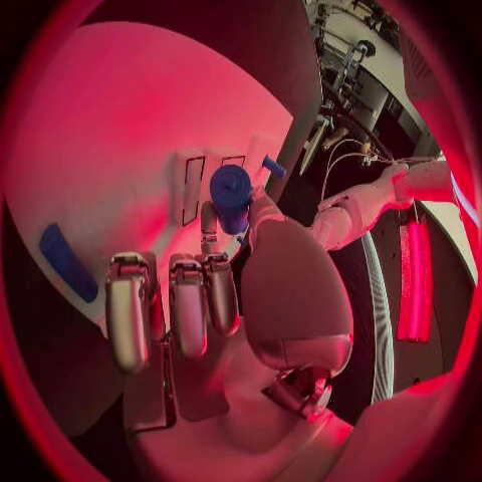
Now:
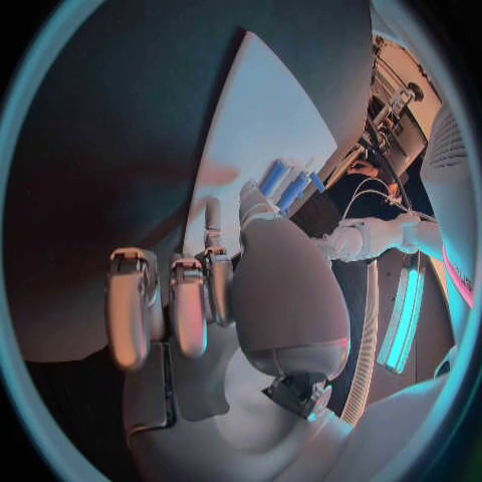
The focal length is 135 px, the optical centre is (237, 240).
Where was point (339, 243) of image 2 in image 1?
[324, 231]
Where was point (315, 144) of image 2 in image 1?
[249, 113]
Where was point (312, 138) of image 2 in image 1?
[236, 103]
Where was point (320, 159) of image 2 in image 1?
[273, 137]
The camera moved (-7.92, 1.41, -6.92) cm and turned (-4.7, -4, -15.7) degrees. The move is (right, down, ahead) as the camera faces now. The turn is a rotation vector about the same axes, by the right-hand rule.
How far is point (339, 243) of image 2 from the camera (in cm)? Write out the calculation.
Same point in image 1: (324, 231)
Lens distortion: too large to triangulate
Estimated depth ≈ 35.2 cm
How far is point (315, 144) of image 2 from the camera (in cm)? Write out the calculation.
Same point in image 1: (249, 113)
Lens distortion: too large to triangulate
Estimated depth ≈ 18.8 cm
